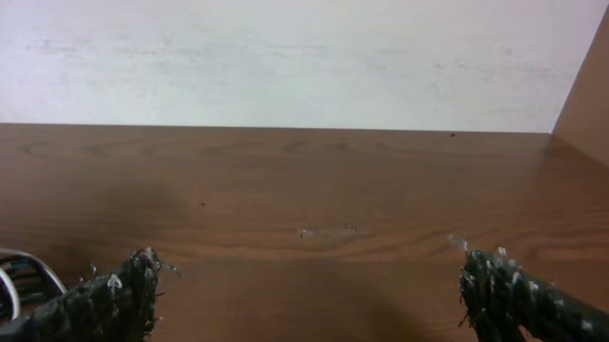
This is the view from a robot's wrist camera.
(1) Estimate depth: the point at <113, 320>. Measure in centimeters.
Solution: That's 7.7 cm.
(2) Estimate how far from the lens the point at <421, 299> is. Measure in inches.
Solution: Close to 11.3 in.
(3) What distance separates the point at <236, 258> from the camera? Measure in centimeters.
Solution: Roughly 32.2 cm from the viewpoint.
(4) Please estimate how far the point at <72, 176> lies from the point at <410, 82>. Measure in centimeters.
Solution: Looks like 58.2 cm.
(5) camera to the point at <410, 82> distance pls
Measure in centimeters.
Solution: It's roughly 58.2 cm from the lens.
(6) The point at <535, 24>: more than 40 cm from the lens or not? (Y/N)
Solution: Y
